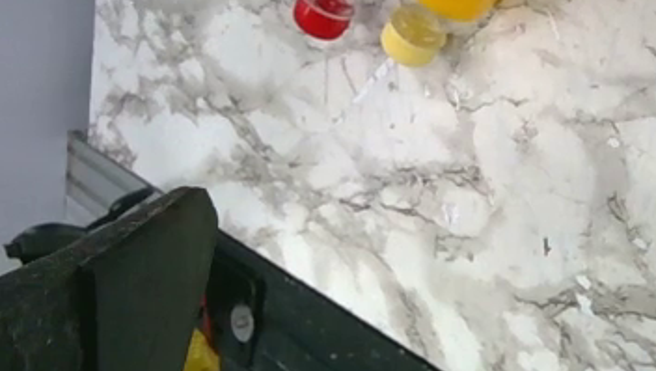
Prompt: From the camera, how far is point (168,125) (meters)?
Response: Close to 0.711 meters.

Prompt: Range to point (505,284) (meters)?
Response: I'd say 0.409 meters.

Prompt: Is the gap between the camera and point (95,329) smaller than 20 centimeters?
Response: Yes.

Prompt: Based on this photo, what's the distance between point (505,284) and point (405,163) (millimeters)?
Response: That's roughly 96 millimeters.

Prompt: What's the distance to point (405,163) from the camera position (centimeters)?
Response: 46.5 centimeters.

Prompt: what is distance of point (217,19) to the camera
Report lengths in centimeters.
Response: About 62.9 centimeters from the camera.

